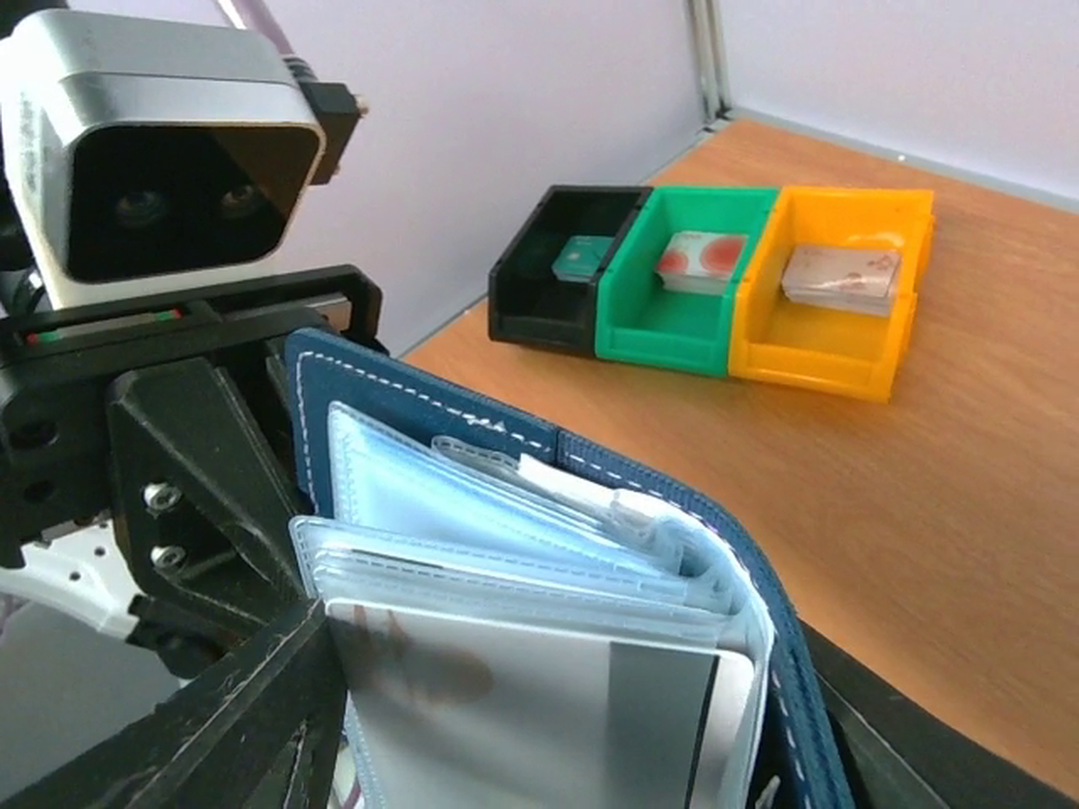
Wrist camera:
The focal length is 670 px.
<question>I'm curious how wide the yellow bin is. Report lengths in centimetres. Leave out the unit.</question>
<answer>12.2</answer>
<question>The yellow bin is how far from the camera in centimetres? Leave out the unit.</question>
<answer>54.7</answer>
